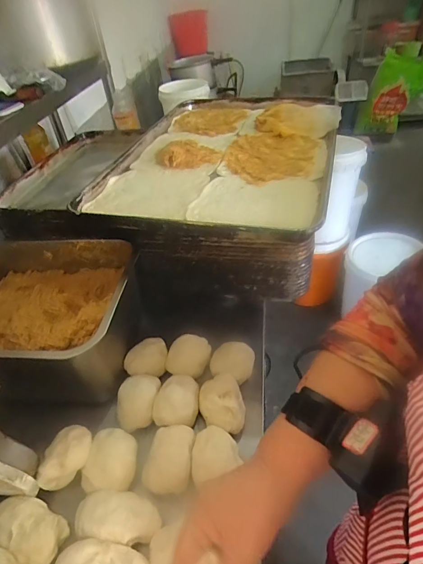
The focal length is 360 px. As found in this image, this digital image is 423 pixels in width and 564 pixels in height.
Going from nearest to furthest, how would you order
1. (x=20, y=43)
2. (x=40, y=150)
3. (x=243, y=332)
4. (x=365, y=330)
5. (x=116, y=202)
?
1. (x=365, y=330)
2. (x=116, y=202)
3. (x=243, y=332)
4. (x=20, y=43)
5. (x=40, y=150)

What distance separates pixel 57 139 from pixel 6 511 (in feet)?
4.274

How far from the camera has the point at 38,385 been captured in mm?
533

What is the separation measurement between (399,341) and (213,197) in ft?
1.208

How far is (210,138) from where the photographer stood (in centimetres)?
78.9

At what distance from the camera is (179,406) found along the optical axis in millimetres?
505

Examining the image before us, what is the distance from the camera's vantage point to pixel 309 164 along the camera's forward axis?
666 millimetres

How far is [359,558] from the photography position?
34.6 cm

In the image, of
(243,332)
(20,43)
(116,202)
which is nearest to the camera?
(116,202)

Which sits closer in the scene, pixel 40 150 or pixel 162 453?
pixel 162 453

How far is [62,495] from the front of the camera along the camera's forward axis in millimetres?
472

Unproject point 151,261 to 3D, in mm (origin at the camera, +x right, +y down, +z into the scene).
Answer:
(-110, -38, 665)

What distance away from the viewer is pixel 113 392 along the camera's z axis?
0.566 m

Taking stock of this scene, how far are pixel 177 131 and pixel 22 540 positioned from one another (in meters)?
0.805

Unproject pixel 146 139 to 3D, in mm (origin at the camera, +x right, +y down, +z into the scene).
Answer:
(-144, -314, 797)

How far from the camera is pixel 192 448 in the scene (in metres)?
0.464

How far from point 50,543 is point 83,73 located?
1124mm

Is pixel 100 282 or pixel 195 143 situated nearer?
pixel 100 282

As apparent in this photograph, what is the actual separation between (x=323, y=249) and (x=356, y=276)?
222 mm

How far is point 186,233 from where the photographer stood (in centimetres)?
60.8

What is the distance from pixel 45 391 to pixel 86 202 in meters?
0.312

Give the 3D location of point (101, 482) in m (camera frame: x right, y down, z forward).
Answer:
(-0.138, 0.251, 0.452)

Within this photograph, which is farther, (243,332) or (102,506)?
(243,332)
